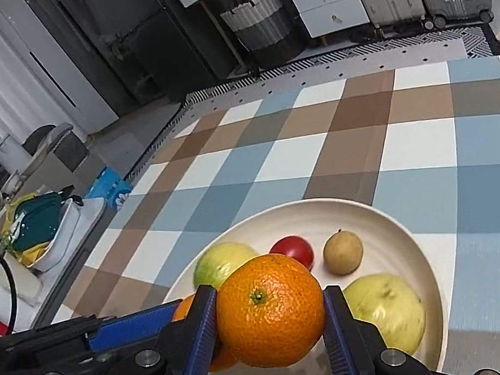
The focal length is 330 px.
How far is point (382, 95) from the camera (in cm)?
33.7
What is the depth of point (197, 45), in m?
2.025
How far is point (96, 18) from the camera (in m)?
2.165
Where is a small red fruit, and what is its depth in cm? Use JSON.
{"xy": [293, 246], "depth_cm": 21.8}
